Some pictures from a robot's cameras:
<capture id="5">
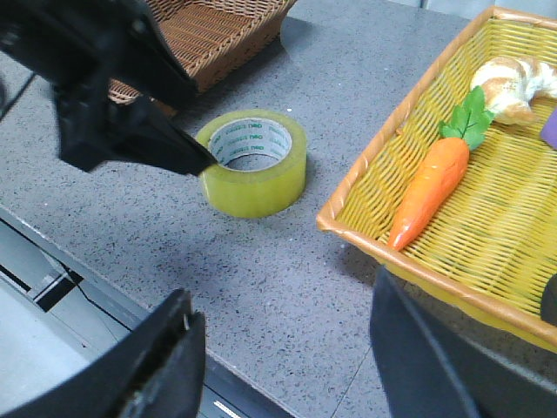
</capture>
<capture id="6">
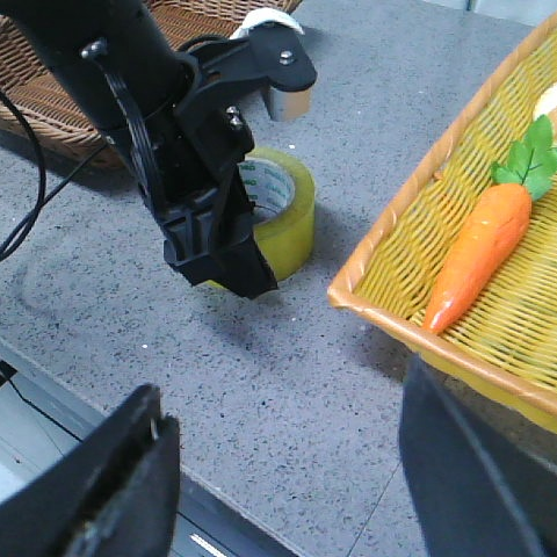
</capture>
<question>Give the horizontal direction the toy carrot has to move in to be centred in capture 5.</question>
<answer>Left</answer>
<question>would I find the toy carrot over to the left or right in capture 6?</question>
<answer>Right</answer>
